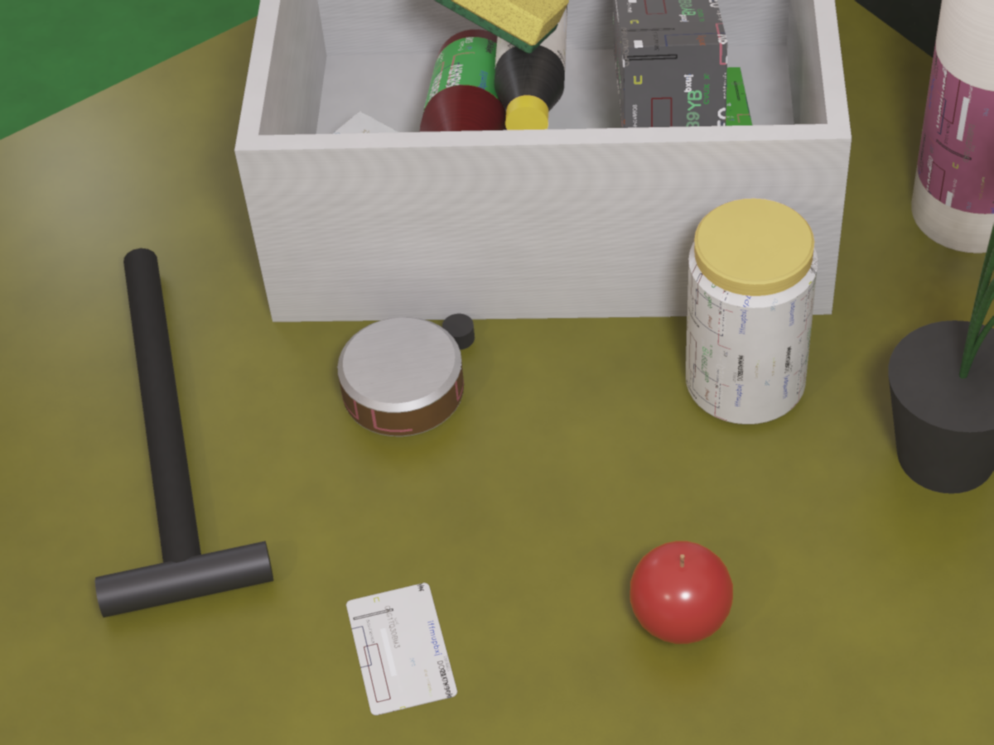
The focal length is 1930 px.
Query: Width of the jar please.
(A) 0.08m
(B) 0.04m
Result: A
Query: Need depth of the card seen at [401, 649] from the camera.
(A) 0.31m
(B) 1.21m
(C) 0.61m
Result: B
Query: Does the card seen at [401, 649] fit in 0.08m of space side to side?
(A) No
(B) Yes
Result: B
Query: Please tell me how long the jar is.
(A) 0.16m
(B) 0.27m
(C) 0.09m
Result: A
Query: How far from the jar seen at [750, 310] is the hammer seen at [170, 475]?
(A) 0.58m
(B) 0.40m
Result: B
